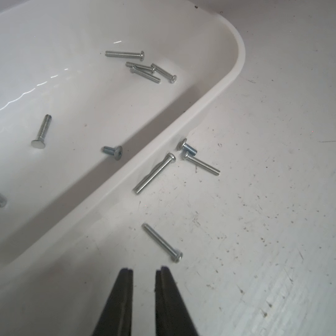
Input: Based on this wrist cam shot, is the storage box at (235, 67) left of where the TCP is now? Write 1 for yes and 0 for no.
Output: 0
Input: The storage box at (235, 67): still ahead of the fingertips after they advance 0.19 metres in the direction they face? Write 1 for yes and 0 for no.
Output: 0
